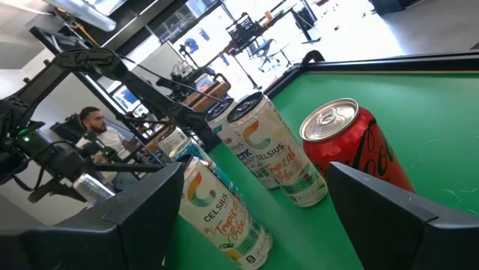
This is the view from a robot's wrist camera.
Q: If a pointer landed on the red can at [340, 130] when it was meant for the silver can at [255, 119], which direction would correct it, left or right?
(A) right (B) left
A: B
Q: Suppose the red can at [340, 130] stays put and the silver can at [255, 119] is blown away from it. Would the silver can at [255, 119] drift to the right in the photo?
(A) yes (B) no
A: B
